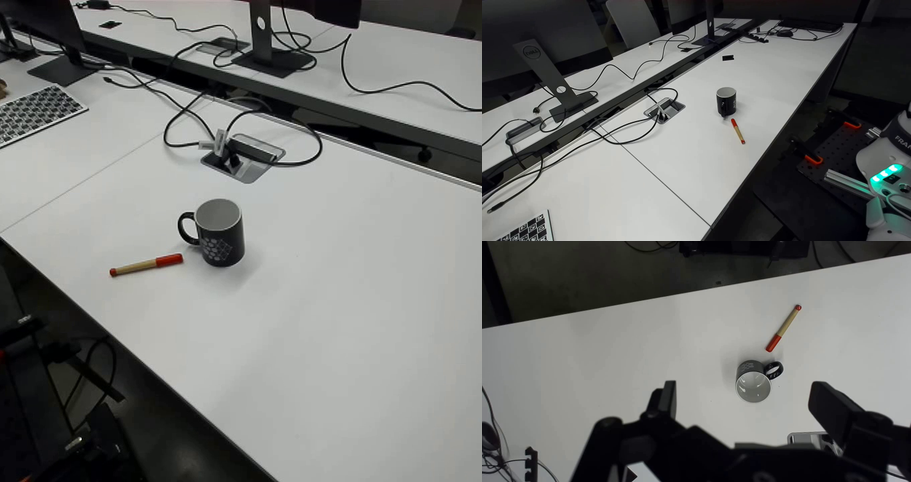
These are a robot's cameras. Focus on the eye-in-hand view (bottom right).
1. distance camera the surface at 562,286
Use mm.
1625 mm.
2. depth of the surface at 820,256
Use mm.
1293 mm.
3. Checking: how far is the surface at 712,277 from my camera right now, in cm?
144 cm.
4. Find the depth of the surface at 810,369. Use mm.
657 mm.
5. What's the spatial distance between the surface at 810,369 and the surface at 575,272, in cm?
155 cm.
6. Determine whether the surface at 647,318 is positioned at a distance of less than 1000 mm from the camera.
Yes.
